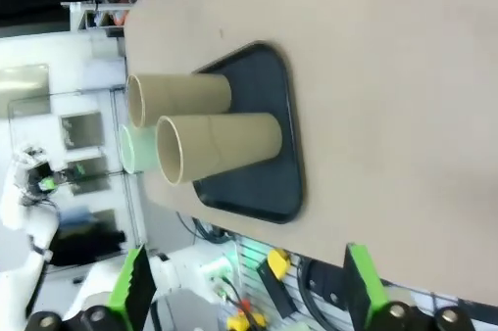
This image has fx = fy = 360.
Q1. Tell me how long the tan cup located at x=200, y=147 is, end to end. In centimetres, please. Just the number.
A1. 17.0

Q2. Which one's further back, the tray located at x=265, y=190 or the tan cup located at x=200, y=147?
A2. tray

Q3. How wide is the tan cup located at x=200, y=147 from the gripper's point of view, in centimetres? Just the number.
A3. 7.3

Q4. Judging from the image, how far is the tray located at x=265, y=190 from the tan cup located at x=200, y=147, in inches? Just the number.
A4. 6.5

